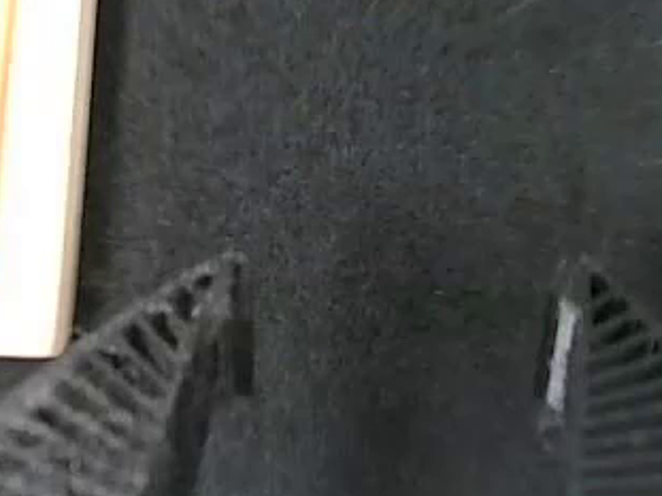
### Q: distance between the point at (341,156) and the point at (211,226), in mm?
Approximately 24 mm.

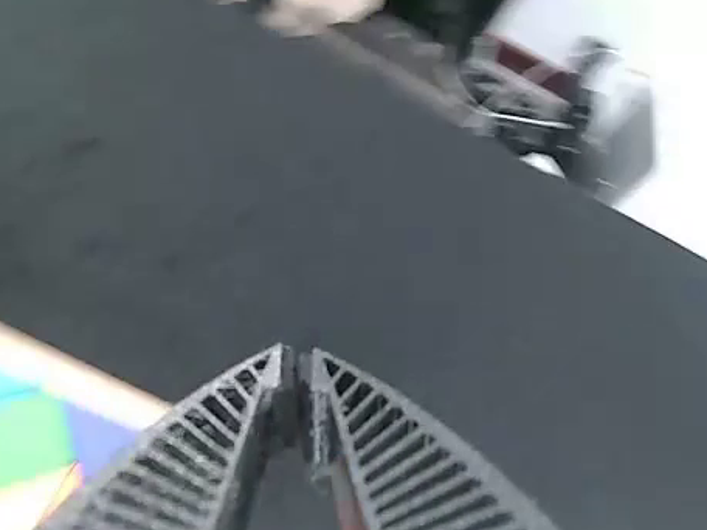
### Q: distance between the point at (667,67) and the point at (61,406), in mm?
Approximately 860 mm.

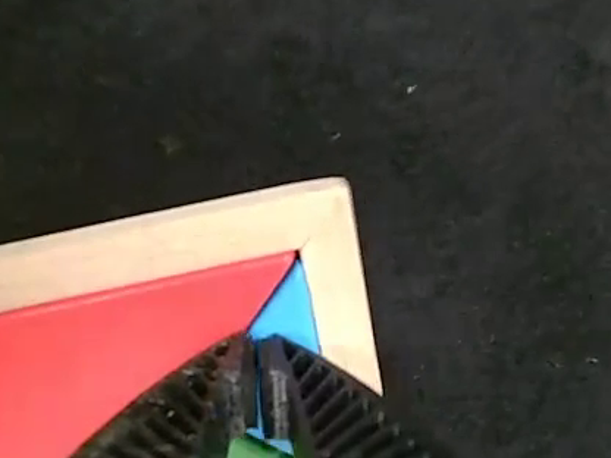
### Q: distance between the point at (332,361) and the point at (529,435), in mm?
Approximately 53 mm.

